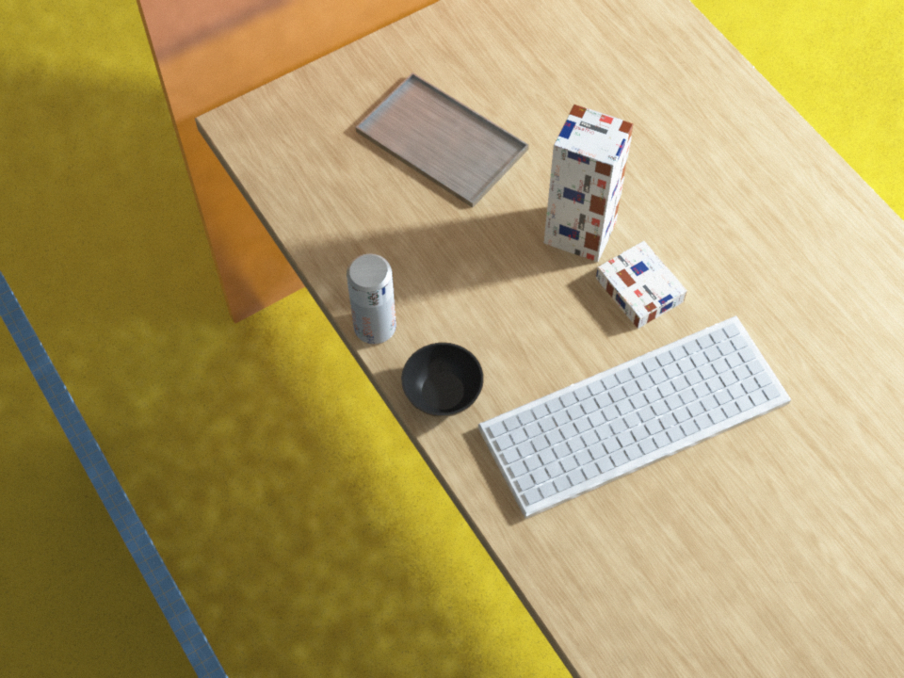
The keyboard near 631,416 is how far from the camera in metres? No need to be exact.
1.6 meters
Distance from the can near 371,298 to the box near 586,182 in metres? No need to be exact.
0.3 meters
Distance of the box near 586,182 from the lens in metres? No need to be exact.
1.6 meters
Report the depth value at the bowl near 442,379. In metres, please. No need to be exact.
1.7 meters
